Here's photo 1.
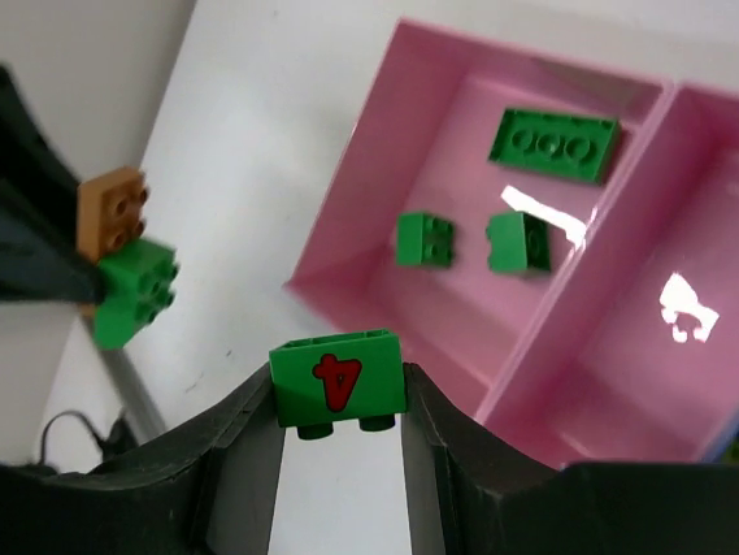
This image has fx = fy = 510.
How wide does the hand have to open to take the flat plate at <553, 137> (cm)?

Roughly 3.4 cm.

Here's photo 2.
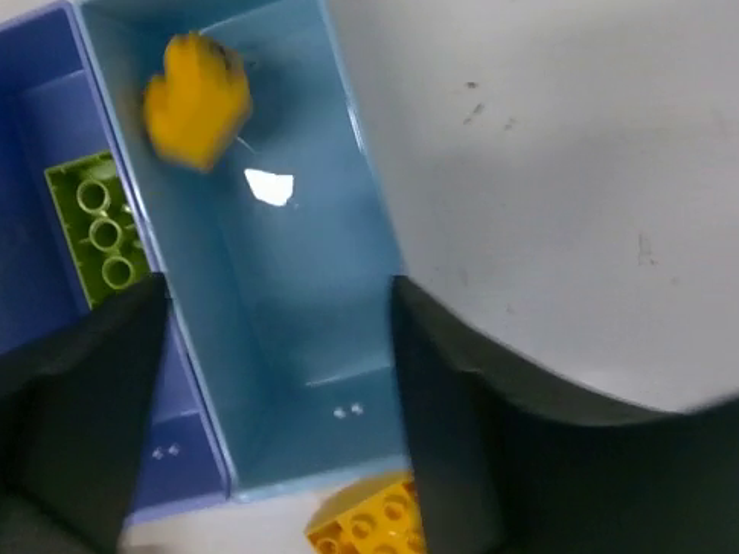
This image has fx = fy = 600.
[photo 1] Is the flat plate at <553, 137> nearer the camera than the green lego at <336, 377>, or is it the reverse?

The green lego.

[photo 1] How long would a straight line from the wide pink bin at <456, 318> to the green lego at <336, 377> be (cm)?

Roughly 20.3 cm.

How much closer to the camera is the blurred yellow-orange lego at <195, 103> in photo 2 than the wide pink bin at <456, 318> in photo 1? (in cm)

13.0 cm.

